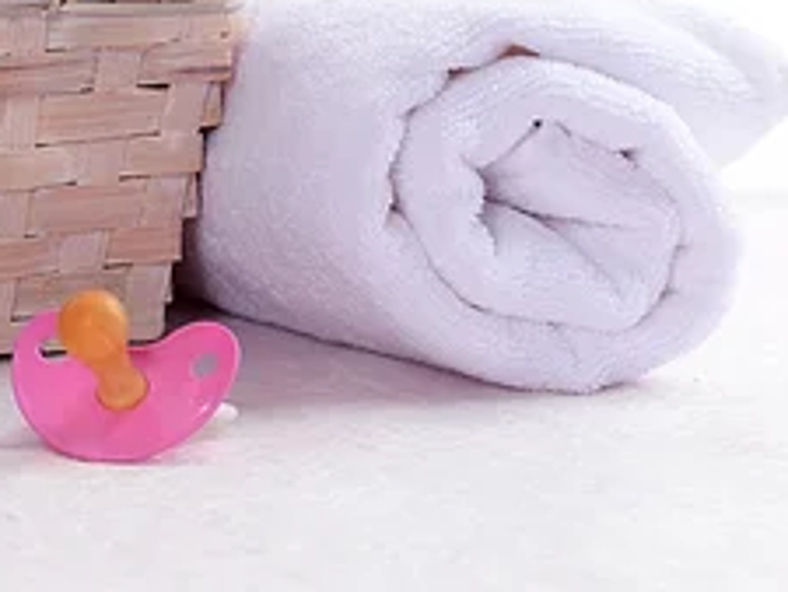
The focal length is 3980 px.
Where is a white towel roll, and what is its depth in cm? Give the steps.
Position in the image: (481, 169)
Edge pixels: (208, 169), (761, 134)
Size in pixels = √((761 − 208)² + (169 − 134)²) = 554 px
Physical size ≈ 12.1 cm
Distance = focal length × physical size ÷ size in pixels = 3980 × 12.1 ÷ 554 = 86.9 cm
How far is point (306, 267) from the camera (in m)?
0.896
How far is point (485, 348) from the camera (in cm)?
86.8
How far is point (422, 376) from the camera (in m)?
0.889
